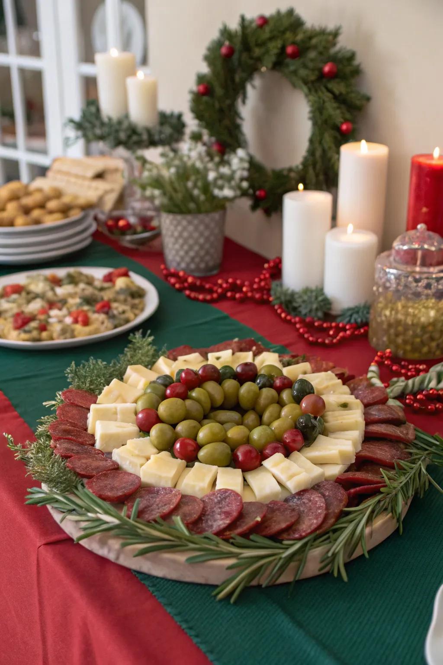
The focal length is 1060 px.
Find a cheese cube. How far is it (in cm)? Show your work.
Pixel: (110, 414)
Endpoints: (88, 418), (135, 410)
Apparent size = √((135 - 88)² + (418 - 410)²) = 48 px
Real size ≈ 5.4 cm
Depth = focal length × real size / apparent size = 1060 × 5.4 / 48 = 119.2 cm
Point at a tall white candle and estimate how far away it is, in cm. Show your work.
Pixel: (362, 186)
Endpoints: (361, 227), (363, 141)
Apparent size = √((363 - 361)² + (227 - 141)²) = 86 px
Real size ≈ 12.6 cm
Depth = focal length × real size / apparent size = 1060 × 12.6 / 86 = 155.3 cm
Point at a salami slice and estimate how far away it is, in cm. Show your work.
Pixel: (154, 502)
Endpoints: (127, 508), (181, 497)
Apparent size = √((181 - 127)² + (508 - 497)²) = 55 px
Real size ≈ 5.5 cm
Depth = focal length × real size / apparent size = 1060 × 5.5 / 55 = 106.0 cm
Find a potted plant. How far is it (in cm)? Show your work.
Pixel: (194, 201)
Endpoints: (188, 271), (200, 141)
Apparent size = √((200 - 188)² + (271 - 141)²) = 131 px
Real size ≈ 21.1 cm
Depth = focal length × real size / apparent size = 1060 × 21.1 / 131 = 170.7 cm
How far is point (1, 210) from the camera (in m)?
1.87
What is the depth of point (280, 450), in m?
1.13
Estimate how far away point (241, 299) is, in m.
1.66
